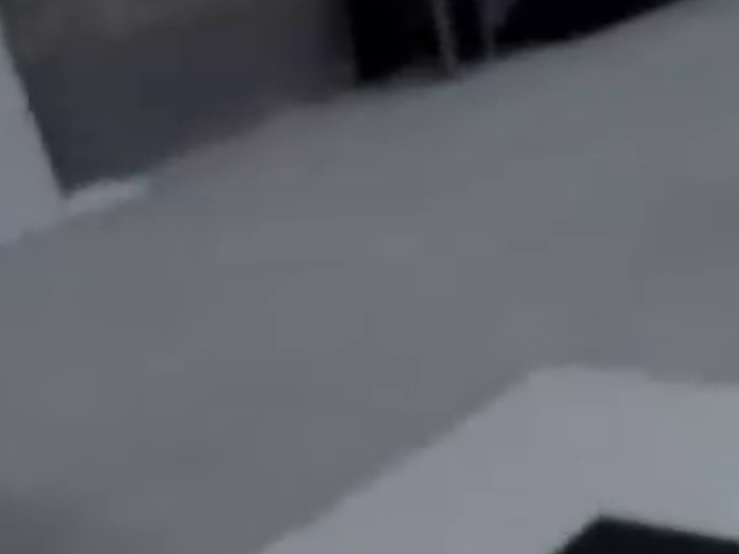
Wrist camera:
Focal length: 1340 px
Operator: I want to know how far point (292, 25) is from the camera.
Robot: 3.66 meters
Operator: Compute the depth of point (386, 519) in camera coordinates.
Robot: 1.14 meters
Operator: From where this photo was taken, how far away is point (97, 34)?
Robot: 3.34 meters
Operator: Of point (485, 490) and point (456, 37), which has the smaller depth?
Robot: point (485, 490)
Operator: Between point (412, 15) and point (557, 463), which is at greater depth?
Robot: point (412, 15)
